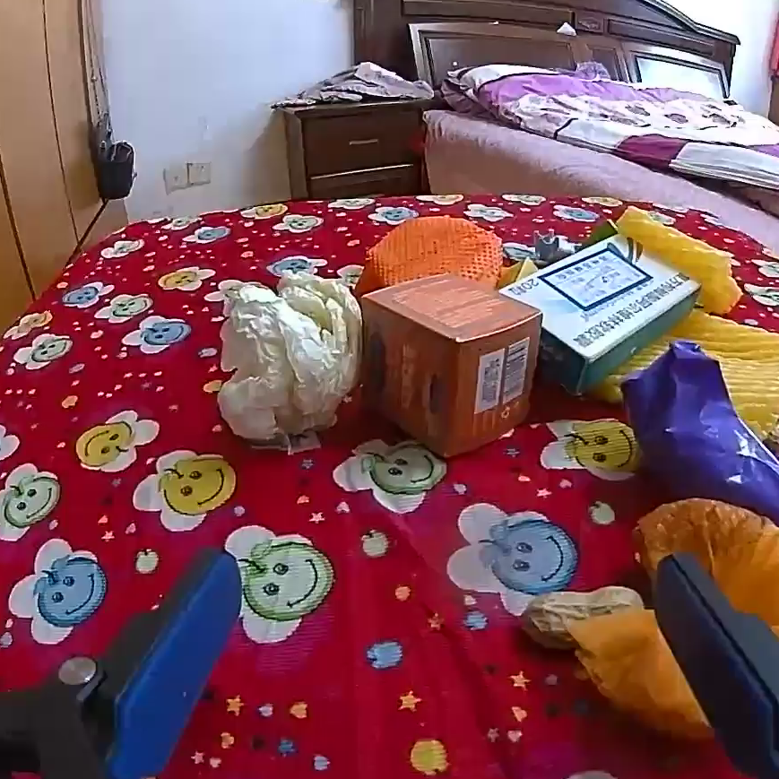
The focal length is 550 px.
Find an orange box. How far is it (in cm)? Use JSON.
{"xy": [448, 350], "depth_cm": 16.7}
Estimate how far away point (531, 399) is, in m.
0.217
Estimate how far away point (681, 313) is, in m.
0.229
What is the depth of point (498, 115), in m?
1.541
